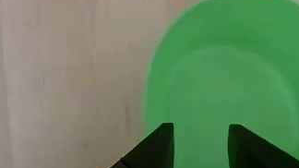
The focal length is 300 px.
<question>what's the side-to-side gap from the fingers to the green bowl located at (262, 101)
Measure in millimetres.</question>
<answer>right 46</answer>
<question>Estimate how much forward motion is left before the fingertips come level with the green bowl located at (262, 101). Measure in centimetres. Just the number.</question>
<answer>7.7</answer>
